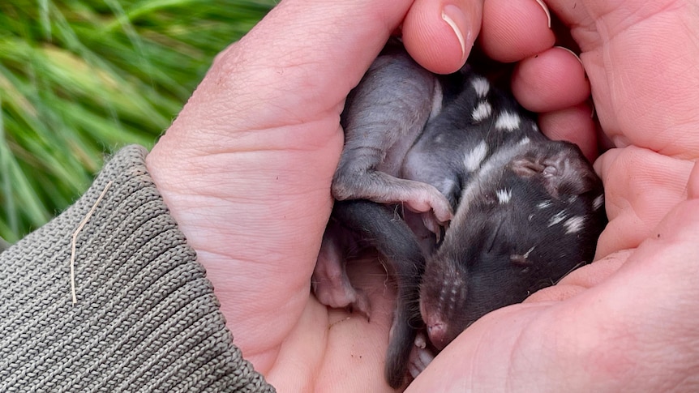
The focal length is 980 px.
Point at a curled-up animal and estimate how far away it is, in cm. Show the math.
Location: (452, 203)
Edges: (398, 43), (473, 320)
Size in the image = √((473 - 398)² + (320 - 43)²) = 287 px
Real size ≈ 6.0 cm
Depth = focal length × real size / size in the image = 980 × 6.0 / 287 = 20.5 cm
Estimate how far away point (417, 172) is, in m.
0.21
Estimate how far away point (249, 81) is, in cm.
19.2
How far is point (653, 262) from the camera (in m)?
0.15
